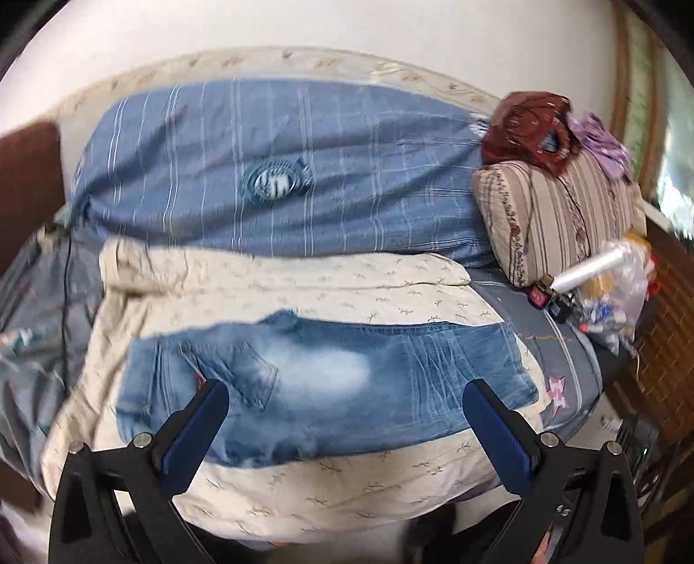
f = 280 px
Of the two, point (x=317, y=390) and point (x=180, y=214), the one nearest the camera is point (x=317, y=390).
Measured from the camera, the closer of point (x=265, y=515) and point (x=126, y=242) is point (x=265, y=515).
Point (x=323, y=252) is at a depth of 24.0 in.
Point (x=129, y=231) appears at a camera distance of 18.1 in.
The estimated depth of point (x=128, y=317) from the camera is 15.7 in.
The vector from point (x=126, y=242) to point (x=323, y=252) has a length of 17.5 in.
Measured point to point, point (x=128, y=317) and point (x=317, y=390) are 15.3 in apart.
